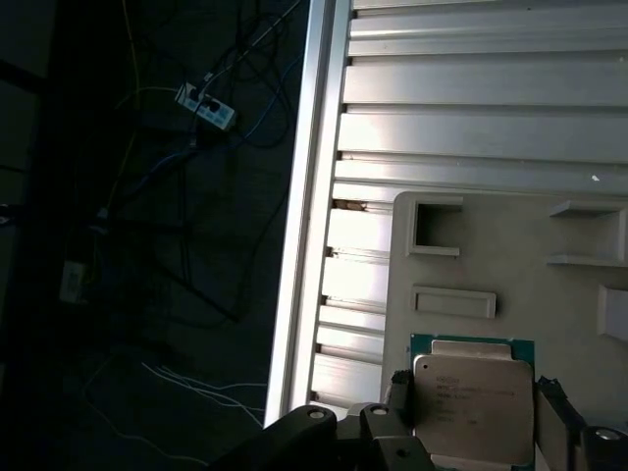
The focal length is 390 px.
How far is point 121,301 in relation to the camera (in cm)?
146.3

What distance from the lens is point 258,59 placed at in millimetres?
1318

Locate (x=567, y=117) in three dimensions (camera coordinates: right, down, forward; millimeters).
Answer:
(171, -84, 258)

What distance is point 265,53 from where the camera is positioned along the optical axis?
130.9cm

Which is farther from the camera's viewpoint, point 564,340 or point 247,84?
point 247,84

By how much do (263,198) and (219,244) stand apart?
222mm

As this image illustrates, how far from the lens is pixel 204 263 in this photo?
133.7cm

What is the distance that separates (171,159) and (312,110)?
1277 millimetres

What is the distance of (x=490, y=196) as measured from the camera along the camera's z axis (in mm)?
267

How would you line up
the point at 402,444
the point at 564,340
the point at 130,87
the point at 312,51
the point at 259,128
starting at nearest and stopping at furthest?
1. the point at 402,444
2. the point at 564,340
3. the point at 312,51
4. the point at 259,128
5. the point at 130,87

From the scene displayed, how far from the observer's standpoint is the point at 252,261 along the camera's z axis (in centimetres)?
127.2

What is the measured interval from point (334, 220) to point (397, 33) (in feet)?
0.506

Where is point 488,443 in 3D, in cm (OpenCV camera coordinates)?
(6.8, 7.7, 14.8)

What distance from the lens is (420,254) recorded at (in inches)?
11.07

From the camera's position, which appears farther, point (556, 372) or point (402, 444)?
point (556, 372)

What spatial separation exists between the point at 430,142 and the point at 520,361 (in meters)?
0.181

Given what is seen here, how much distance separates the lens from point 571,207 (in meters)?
0.231
